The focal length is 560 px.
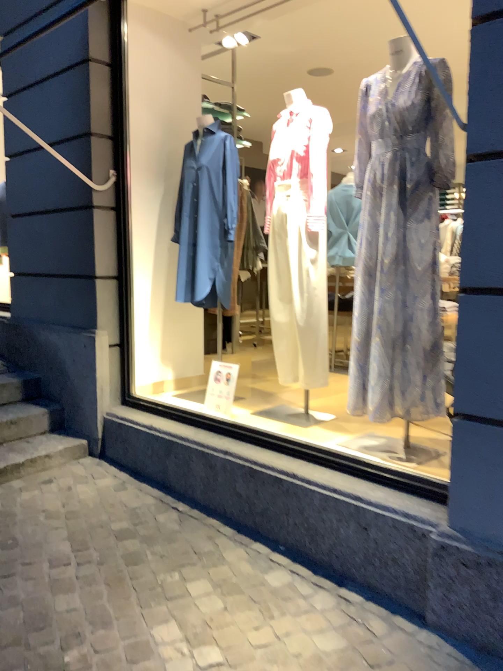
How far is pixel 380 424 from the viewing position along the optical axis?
9.28 ft

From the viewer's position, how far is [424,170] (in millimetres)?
2307

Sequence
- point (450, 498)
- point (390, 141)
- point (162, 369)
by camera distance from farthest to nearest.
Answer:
point (162, 369) > point (390, 141) > point (450, 498)

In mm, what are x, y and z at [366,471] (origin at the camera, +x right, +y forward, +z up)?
(473, 2271, -584)

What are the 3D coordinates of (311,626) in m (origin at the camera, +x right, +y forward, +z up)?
(0.21, 1.88, -1.00)

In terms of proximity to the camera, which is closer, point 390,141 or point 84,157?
point 390,141

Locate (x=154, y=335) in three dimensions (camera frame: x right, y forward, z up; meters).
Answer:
(-0.63, 3.67, -0.05)

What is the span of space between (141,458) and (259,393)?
34.8 inches

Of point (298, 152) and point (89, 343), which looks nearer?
point (298, 152)

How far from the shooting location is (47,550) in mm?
2311

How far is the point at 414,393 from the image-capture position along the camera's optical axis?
7.90ft

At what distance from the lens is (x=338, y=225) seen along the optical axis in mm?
4441

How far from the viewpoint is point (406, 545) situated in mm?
1970

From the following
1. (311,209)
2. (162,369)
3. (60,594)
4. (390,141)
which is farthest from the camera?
(162,369)

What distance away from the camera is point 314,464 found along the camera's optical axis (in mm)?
2408

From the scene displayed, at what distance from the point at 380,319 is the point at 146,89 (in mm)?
2102

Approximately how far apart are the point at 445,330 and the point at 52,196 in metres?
2.71

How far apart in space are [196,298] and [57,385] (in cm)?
111

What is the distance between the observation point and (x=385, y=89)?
7.81 feet

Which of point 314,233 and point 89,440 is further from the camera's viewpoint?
point 89,440

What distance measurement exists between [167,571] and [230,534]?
393 mm

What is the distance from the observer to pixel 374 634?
1.85m

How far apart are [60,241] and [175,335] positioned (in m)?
0.95
